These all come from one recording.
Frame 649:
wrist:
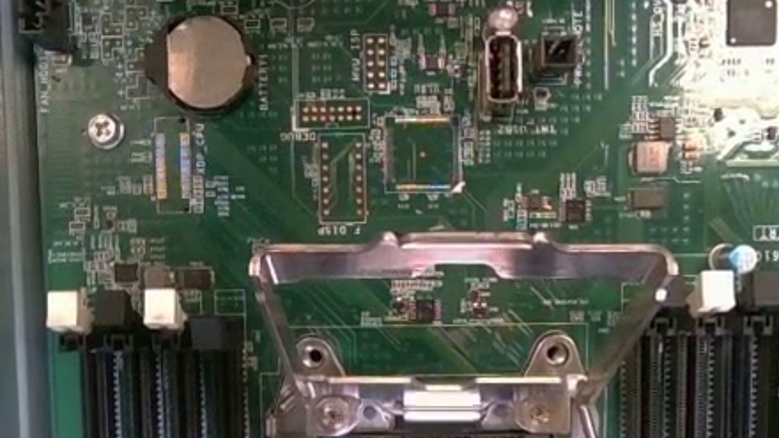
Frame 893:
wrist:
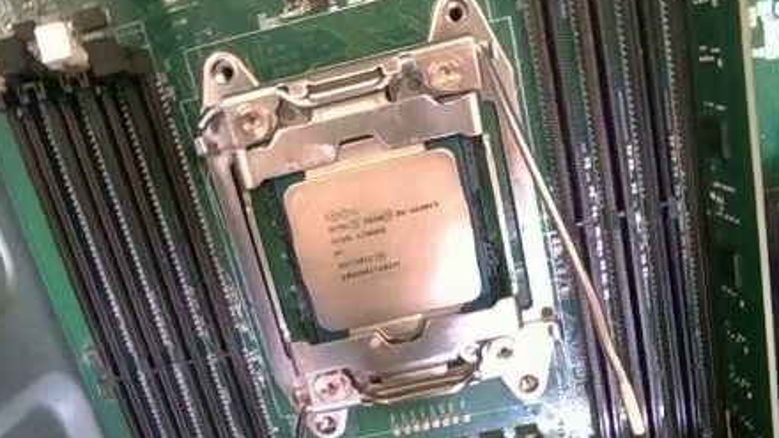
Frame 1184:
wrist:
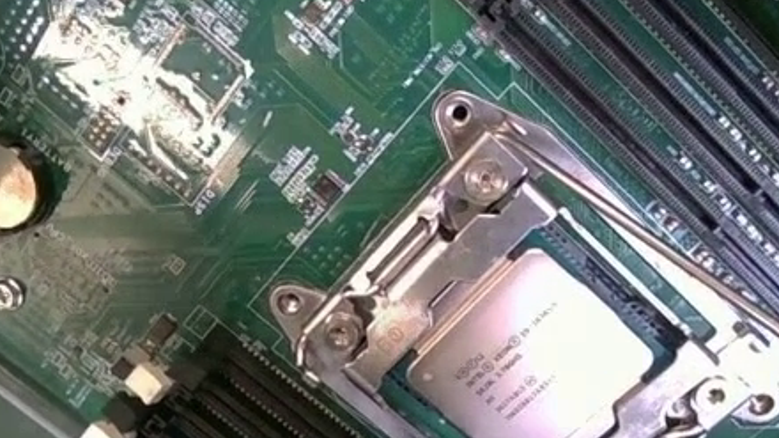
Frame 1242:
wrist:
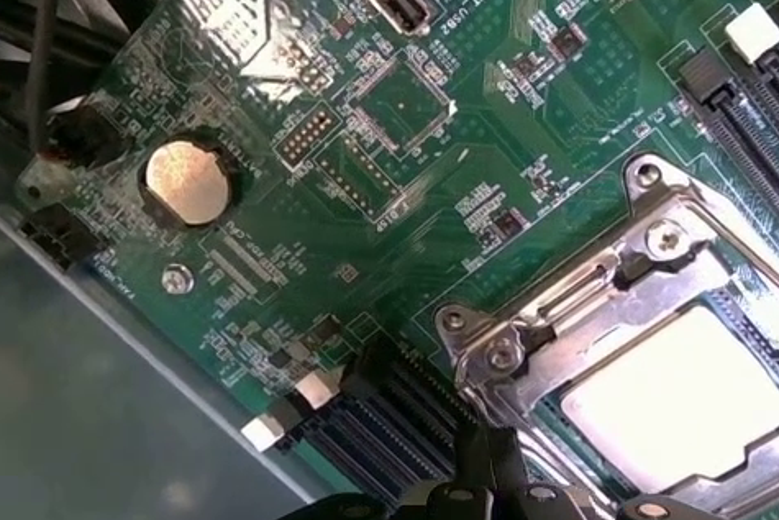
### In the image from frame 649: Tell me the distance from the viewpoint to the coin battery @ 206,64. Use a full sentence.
The camera sees the coin battery @ 206,64 at a depth of 15.4 cm.

